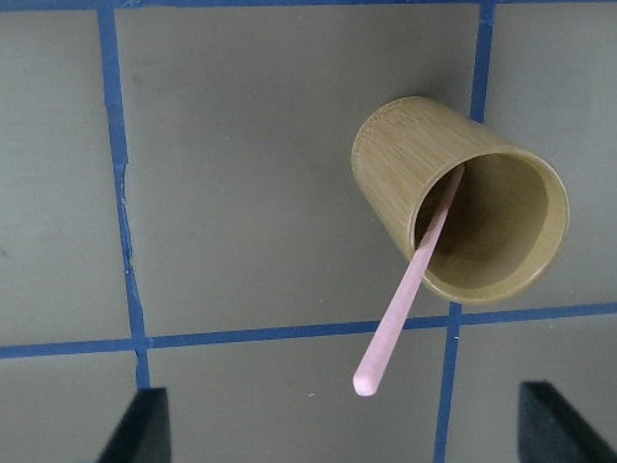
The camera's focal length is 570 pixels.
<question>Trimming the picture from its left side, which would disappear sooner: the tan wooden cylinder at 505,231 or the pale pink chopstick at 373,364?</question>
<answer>The pale pink chopstick.</answer>
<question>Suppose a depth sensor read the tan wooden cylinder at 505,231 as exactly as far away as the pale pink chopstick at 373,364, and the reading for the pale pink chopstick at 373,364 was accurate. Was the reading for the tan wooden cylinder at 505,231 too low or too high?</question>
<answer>Too low.</answer>
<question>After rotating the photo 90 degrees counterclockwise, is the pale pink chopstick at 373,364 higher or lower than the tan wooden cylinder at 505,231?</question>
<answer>Lower.</answer>
